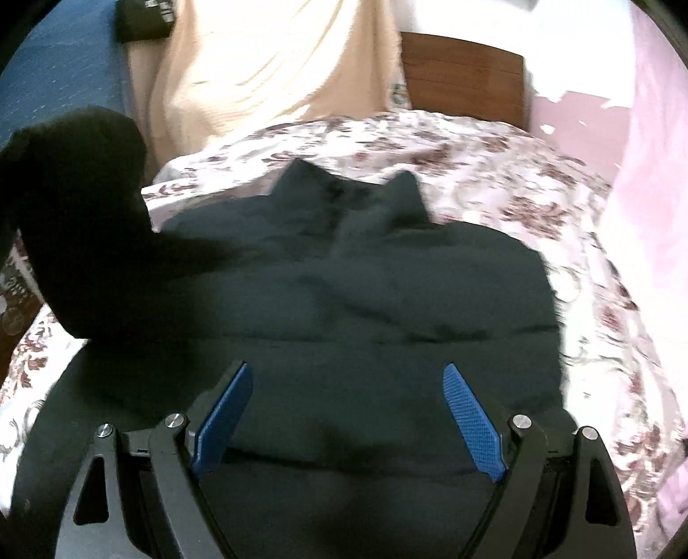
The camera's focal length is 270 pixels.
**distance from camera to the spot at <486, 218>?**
around 38.9cm

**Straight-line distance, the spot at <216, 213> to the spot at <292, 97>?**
around 83.2cm

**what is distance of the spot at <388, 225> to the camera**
around 31.1cm

